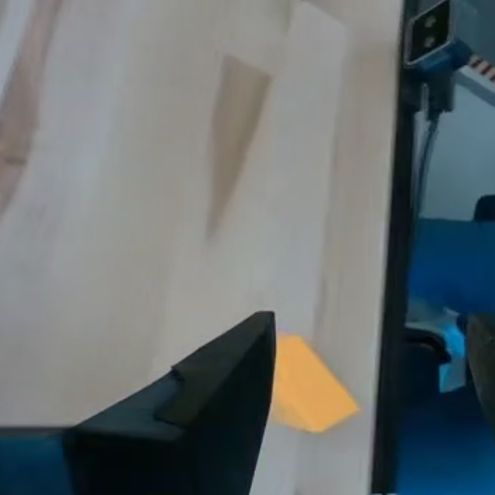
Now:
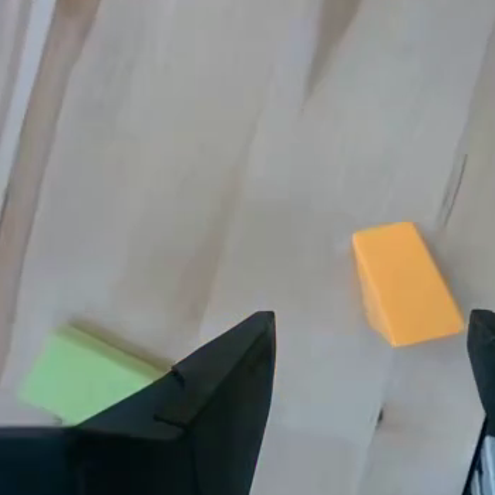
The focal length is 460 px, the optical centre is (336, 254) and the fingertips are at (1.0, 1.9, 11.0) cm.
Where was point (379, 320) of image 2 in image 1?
[292, 413]
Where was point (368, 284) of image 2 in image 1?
[278, 388]
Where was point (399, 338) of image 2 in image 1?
[316, 424]
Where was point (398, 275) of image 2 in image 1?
[301, 376]
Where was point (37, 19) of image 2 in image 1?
out of view
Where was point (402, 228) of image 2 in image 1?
[295, 339]
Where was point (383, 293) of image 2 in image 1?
[295, 392]
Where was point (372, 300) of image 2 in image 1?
[281, 399]
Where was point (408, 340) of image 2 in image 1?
[322, 424]
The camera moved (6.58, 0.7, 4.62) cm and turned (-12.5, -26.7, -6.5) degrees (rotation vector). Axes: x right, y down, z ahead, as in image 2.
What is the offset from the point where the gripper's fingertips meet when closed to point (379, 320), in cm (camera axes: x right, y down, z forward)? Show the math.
Match in image 1: (292, 413)
Lens distortion: small
Corrected for the turn = (292, 413) rotated by (12.5, 26.7, 6.5) degrees = (499, 318)
Parallax in x = 499 − 379 = 120 px
Pixels from centre = 499 − 336 = 163 px
Depth = (focal length × move right − pixels from centre × move ahead) ÷ parallax = (460 × 6.58 − 163 × 4.62) ÷ 120 = (3026.8 − 753.06) ÷ 120 = 2273.74 ÷ 120 = 18.9 cm
Right of the camera = (x − centre x) × depth ÷ focal length = (379 − 336) × 18.9 ÷ 460 = 1.8 cm
Down from the camera = (y − centre y) × depth ÷ focal length = (320 − 254) × 18.9 ÷ 460 = 2.7 cm
Offset = (right, down, depth) − fingertips = (1.8, 2.7, 18.9) − (1.0, 1.9, 11.0) = (0.8, 0.8, 7.9) cm
Between the fingers? no
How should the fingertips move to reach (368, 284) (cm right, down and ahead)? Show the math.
Match in image 1: (278, 388)
Lens distortion: small
Corrected for the turn = (278, 388) rotated by (12.5, 26.7, 6.5) degrees = (488, 291)
Parallax in x = 488 − 368 = 120 px
Pixels from centre = 488 − 336 = 152 px
Depth = (focal length × move right − pixels from centre × move ahead) ÷ parallax = (460 × 6.58 − 152 × 4.62) ÷ 120 = (3026.8 − 702.24) ÷ 120 = 2324.56 ÷ 120 = 19.4 cm
Right of the camera = (x − centre x) × depth ÷ focal length = (368 − 336) × 19.4 ÷ 460 = 1.3 cm
Down from the camera = (y − centre y) × depth ÷ focal length = (284 − 254) × 19.4 ÷ 460 = 1.3 cm
Offset = (right, down, depth) − fingertips = (1.3, 1.3, 19.4) − (1.0, 1.9, 11.0) = (0.3, -0.6, 8.4) cm
Between the fingers? no
